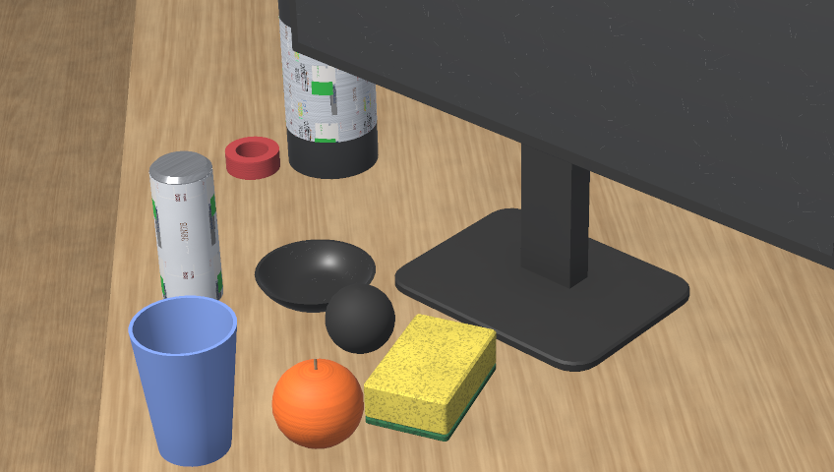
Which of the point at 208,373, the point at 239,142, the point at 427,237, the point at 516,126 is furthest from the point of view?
the point at 239,142

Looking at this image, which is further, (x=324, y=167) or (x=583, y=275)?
(x=324, y=167)

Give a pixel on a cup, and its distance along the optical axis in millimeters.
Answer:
(188, 380), 1514 millimeters

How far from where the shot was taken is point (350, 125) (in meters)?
1.921

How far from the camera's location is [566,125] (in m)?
1.659

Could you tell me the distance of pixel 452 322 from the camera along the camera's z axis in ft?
5.452

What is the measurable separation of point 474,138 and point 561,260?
0.973ft

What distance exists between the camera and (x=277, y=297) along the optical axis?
1.723 meters

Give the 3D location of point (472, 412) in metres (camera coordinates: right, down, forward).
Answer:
(0.044, 0.141, 1.620)

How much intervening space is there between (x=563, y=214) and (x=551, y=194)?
2.0cm

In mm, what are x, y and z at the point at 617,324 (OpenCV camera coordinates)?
(168, 75, 1703)

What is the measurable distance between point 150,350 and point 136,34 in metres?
0.794

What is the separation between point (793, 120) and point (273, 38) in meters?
0.850

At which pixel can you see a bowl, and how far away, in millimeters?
(312, 272), 1794 millimeters

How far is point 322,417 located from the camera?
1544 mm

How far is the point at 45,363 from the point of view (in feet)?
10.261

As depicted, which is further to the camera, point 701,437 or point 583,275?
point 583,275

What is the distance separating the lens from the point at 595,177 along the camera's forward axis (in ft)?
6.352

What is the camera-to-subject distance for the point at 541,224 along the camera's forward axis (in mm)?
1744
